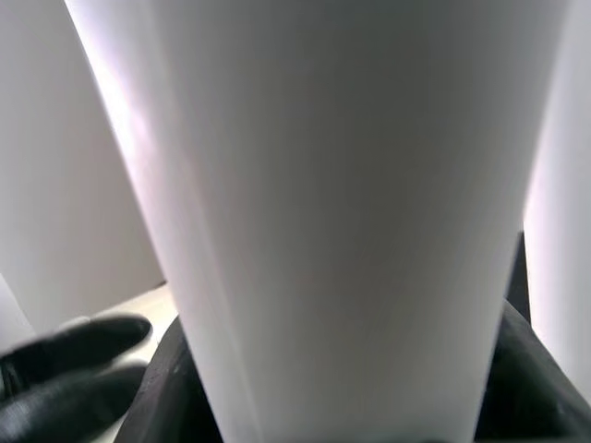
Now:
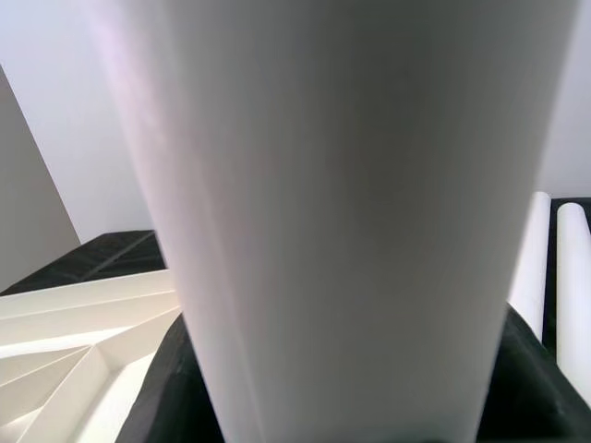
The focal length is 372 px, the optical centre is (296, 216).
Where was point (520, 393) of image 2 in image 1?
on the gripper
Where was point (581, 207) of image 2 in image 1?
out of view
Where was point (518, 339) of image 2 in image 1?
on the gripper
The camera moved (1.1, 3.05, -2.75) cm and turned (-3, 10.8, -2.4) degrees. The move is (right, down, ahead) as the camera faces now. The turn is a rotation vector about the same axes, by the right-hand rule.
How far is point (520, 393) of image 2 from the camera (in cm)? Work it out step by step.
In image 1: it moves with the camera, so can't triangulate
Depth ≈ 6.1 cm
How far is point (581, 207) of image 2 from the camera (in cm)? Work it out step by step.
In image 1: out of view, so can't triangulate
Depth ≈ 44.3 cm
